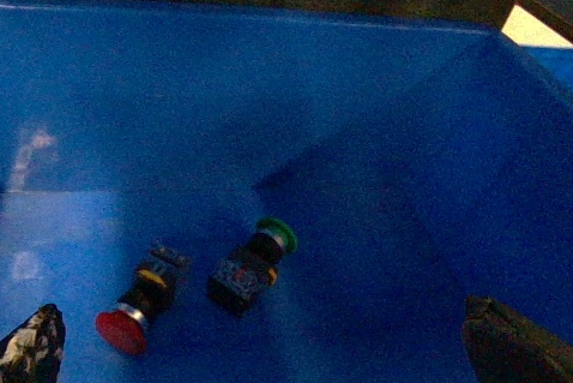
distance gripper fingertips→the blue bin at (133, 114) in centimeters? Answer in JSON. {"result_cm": 30.0}
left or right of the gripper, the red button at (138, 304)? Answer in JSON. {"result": "left"}
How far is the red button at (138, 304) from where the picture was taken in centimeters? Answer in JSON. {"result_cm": 31.8}
